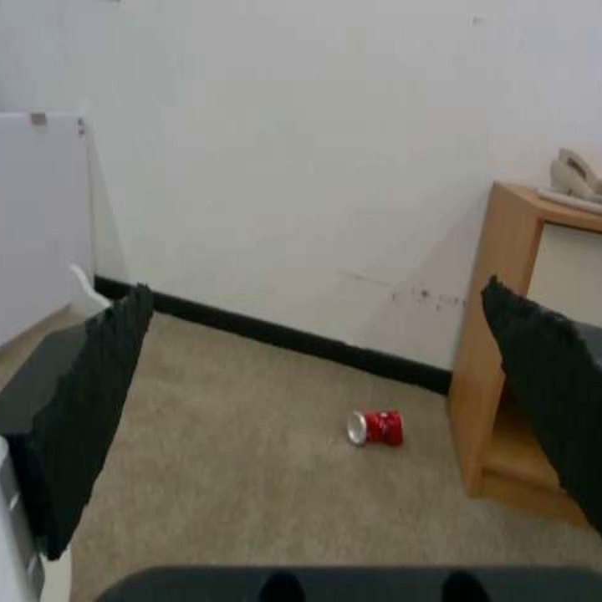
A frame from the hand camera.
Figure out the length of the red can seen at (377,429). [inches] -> 4.7 in.
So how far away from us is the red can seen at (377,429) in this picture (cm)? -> 88.6 cm.
